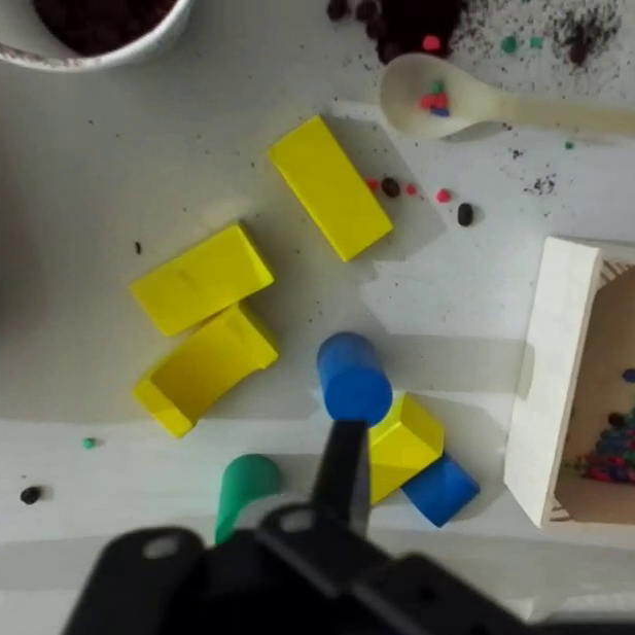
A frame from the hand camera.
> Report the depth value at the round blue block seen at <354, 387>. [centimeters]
32.0 centimeters, roughly.
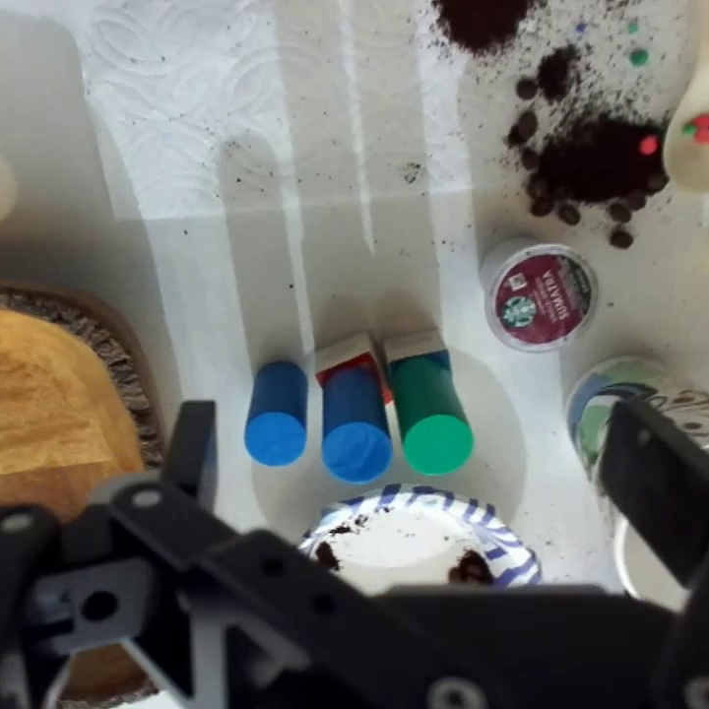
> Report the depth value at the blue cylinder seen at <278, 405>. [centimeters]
33.2 centimeters, roughly.
